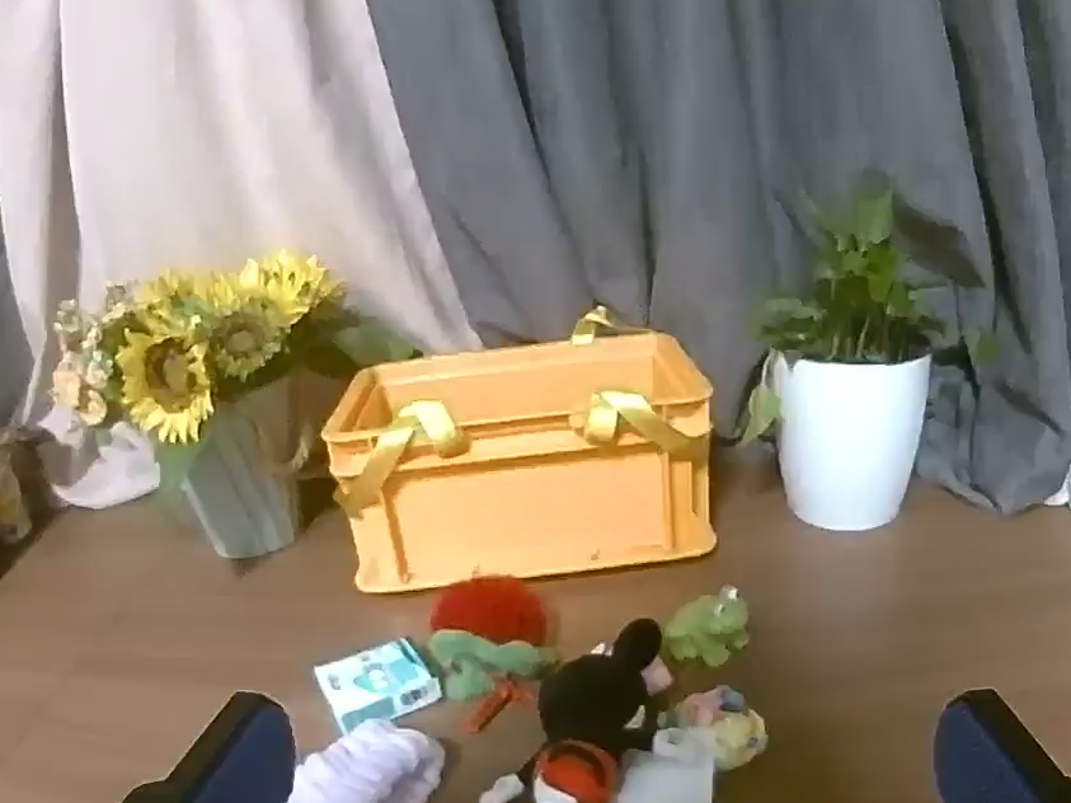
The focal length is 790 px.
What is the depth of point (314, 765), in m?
0.38
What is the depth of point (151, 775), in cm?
42.2
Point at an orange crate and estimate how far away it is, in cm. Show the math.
Location: (532, 468)
Endpoints: (332, 474), (713, 427)
Size in the image = sqrt((713 - 332)^2 + (474 - 427)^2) = 384 px
Actual size ≈ 28.5 cm
Distance = focal length * actual size / size in the image = 790 * 28.5 / 384 = 58.6 cm
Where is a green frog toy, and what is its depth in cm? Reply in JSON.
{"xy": [708, 628], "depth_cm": 49.9}
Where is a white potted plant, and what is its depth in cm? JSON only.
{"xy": [855, 405], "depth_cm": 59.6}
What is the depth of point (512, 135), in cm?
65.6
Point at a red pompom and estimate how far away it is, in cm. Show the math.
Location: (487, 609)
Endpoints: (432, 605), (547, 613)
Size in the image = sqrt((547 - 432)^2 + (613 - 605)^2) = 115 px
Actual size ≈ 7.7 cm
Distance = focal length * actual size / size in the image = 790 * 7.7 / 115 = 52.9 cm
